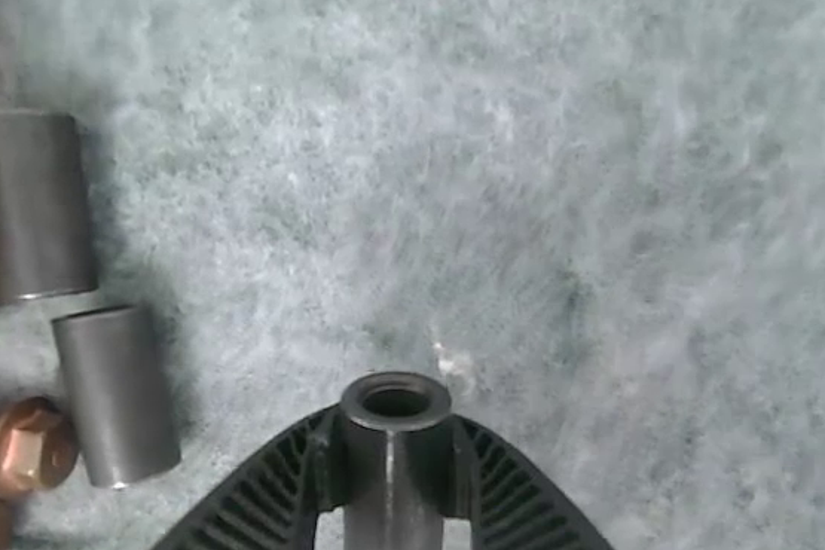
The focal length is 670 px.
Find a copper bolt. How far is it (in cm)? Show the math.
Position in the image: (24, 451)
Endpoints: (5, 409), (17, 495)
Span in the image = √((17 - 5)² + (495 - 409)²) = 87 px
Actual span ≈ 1.8 cm
Depth = focal length · actual span / span in the image = 670 · 1.8 / 87 = 13.9 cm
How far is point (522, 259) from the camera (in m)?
0.13
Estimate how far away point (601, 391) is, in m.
0.14
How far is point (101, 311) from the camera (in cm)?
13.0
